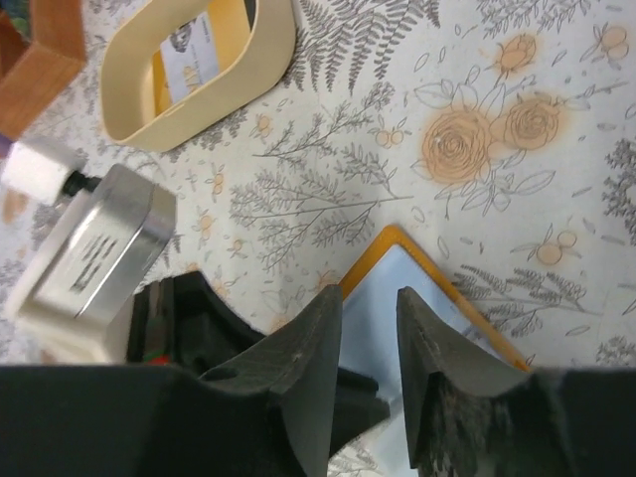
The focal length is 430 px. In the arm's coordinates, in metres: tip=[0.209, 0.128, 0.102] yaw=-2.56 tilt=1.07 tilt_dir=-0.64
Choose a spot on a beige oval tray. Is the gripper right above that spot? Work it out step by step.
Beige oval tray: pixel (142, 129)
Spot straight below the gripper: (466, 290)
Gap right in the image ≈ -0.232 m
Gap up in the image ≈ 0.120 m
Image right, in the arm's axes = (cos(yaw), sin(yaw)) = (cos(-2.56), sin(-2.56)) = (-0.836, -0.549)
Image up, in the arm's axes = (-sin(yaw), cos(yaw)) = (0.549, -0.836)
Move = gap right * image right + gap up * image up = -0.232 * (-0.836, -0.549) + 0.120 * (0.549, -0.836) = (0.260, 0.027) m
New position = tip + move = (0.209, 0.128) + (0.260, 0.027) = (0.469, 0.155) m
Distance to move = sqrt(0.260^2 + 0.027^2) = 0.261 m
Lined up (within 0.02 m)? 0.261 >= 0.02, so no
